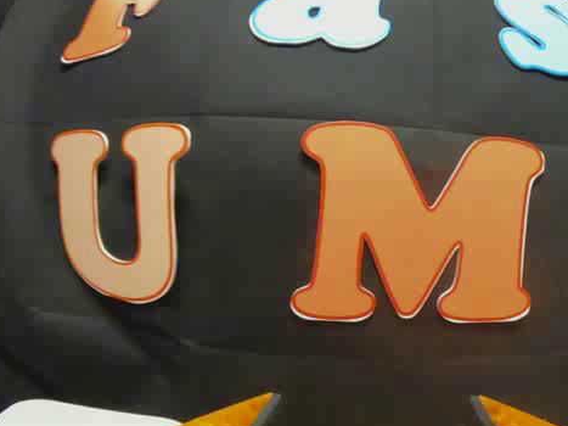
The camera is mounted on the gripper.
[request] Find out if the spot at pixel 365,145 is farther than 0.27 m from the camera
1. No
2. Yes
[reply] 2
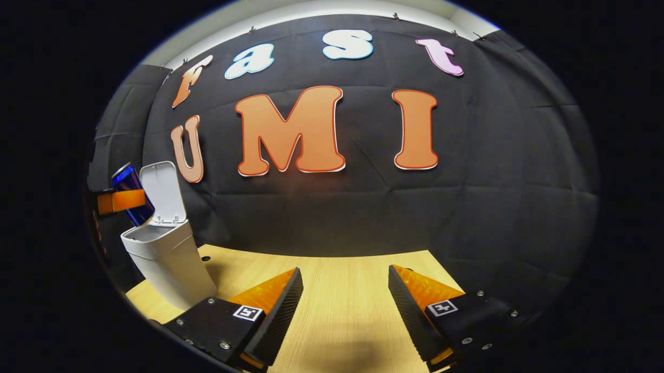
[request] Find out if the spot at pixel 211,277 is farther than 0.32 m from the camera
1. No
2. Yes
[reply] 2
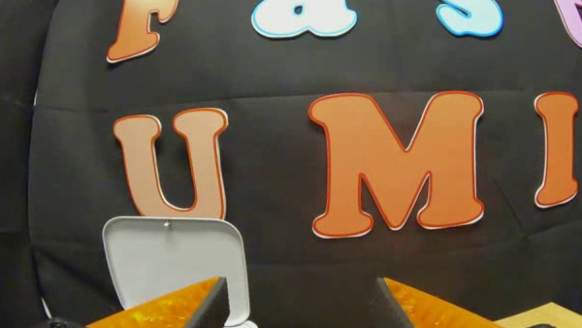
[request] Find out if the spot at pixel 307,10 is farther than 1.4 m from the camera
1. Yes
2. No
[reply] 2
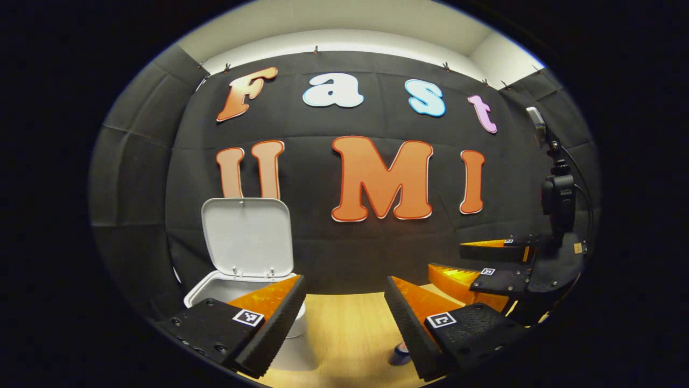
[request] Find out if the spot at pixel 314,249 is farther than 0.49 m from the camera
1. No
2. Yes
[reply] 2
